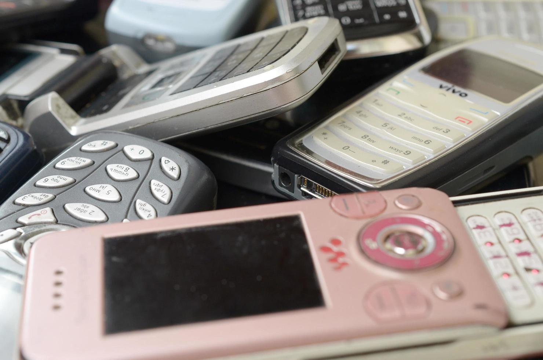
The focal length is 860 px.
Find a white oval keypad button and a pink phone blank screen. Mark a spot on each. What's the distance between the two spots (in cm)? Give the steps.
White oval keypad button: at (86, 212), depth ~ 19.1 cm
Pink phone blank screen: at (208, 274), depth ~ 16.6 cm
Difference in the image plane ~ 3.1 cm
Depth difference = 19.1 - 16.6 = 2.5 cm
Straight-line distance = sqrt(difference in the image plane**2 + depth difference**2) = sqrt(3.1**2 + 2.5**2) = 4.0 cm
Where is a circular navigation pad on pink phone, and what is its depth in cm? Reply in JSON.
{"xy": [407, 242], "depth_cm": 17.2}
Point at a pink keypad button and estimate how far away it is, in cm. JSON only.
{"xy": [359, 205], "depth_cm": 17.9}
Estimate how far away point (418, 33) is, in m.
0.250
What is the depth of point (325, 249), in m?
0.170
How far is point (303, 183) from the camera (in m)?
0.206
